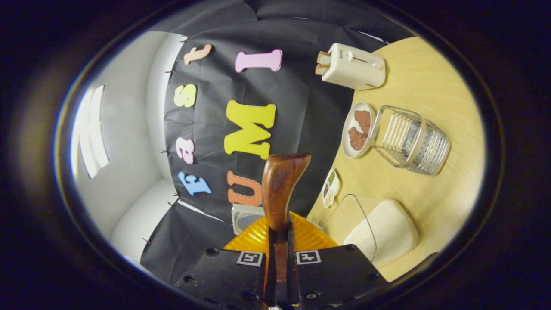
Out of pixel (x=289, y=52) and pixel (x=393, y=179), the one further from the camera is pixel (x=289, y=52).
In this photo, of pixel (x=298, y=187) and pixel (x=171, y=218), the more distant one is pixel (x=171, y=218).
Depth comparison of pixel (x=241, y=113) and pixel (x=218, y=184): the farther is pixel (x=218, y=184).
The distance from the camera to pixel (x=264, y=106) comes out to 71.8 centimeters.
The segment joining pixel (x=241, y=113) and pixel (x=289, y=52) has a length of 49.8 centimeters.
The 3D distance between pixel (x=264, y=106) and pixel (x=298, y=187) comes to 58.5 centimeters.
Measured in 3D, the distance from pixel (x=218, y=184) to pixel (x=393, y=179) is 107.0 centimeters.
